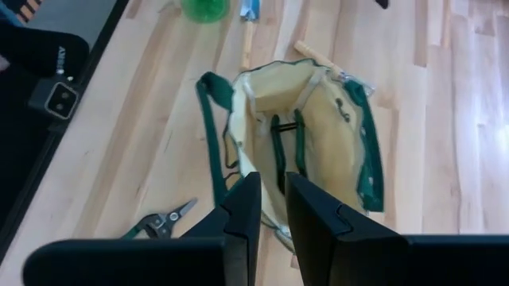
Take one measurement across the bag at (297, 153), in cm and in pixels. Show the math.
Actual span ≈ 17.1 cm
Opposite edges: (210, 168), (377, 141)
Apparent span = sqrt((377 - 210)^2 + (168 - 141)^2) = 169 px
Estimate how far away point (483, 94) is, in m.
0.433
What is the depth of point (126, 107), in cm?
39.5
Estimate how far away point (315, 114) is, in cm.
33.7
